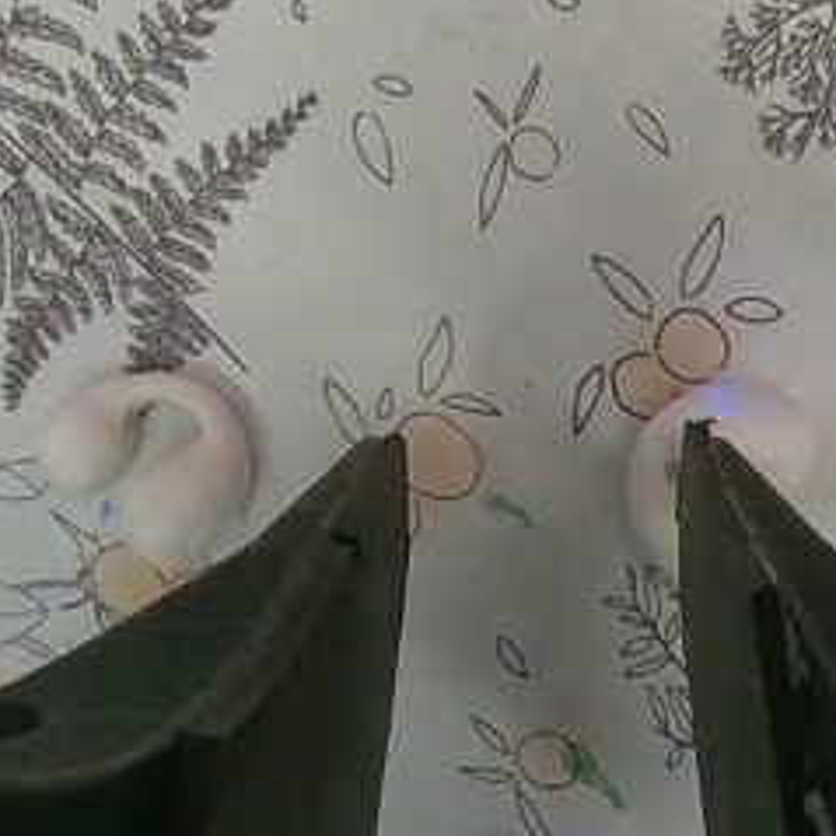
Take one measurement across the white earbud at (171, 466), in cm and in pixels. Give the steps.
True span: about 2.7 cm
Edges: (79, 395), (237, 517)
Span in the image = sqrt((237 - 79)^2 + (517 - 395)^2) = 200 px
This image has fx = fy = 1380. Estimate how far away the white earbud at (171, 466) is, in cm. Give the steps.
Depth = focal length * true span / span in the image = 1380 * 2.7 / 200 = 18.6 cm
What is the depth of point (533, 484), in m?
0.18
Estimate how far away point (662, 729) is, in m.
0.18
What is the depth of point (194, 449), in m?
0.18
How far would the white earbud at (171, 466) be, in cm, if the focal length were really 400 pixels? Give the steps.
Depth = focal length * true span / span in the image = 400 * 2.7 / 200 = 5.4 cm
